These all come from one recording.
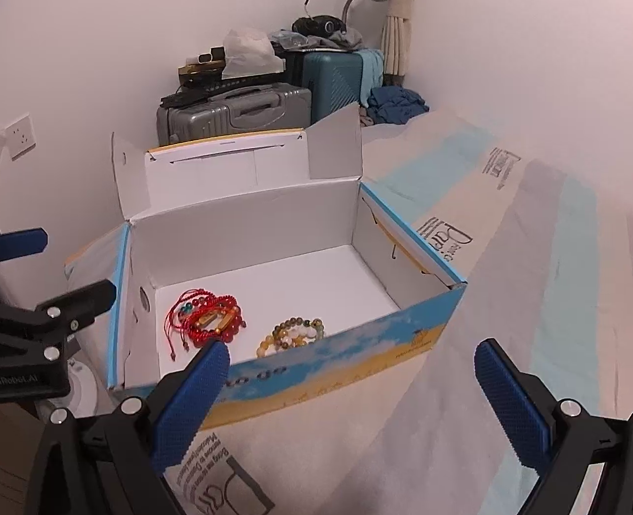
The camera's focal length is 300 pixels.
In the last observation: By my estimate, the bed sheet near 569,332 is 371 millimeters from the camera.
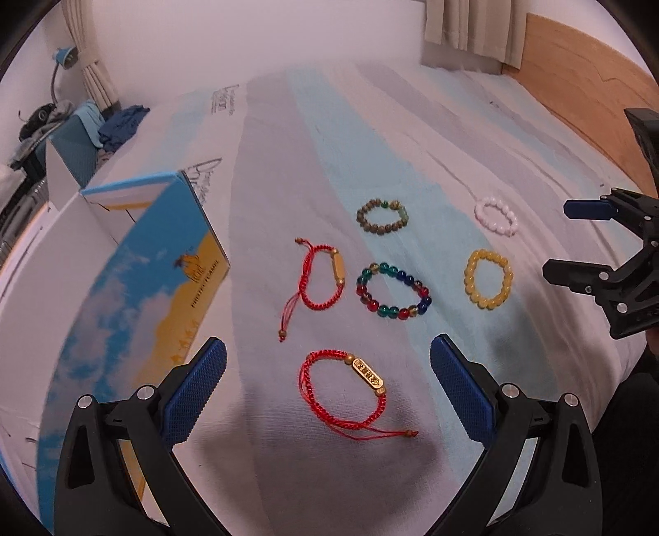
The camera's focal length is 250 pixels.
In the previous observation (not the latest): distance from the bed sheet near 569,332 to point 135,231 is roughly 678 millimeters
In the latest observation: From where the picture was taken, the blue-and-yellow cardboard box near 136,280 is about 132 millimeters away.
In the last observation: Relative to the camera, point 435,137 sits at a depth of 444 millimeters.
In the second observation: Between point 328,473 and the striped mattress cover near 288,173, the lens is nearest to point 328,473.
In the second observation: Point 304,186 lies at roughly 338 millimeters from the camera.
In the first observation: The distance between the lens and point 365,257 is 459 millimeters.
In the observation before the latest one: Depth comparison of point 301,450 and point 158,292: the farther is point 158,292.
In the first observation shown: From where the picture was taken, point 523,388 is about 67 millimeters away.
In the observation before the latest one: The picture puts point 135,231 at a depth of 339 millimeters.
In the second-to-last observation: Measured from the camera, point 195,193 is 555 millimeters away.
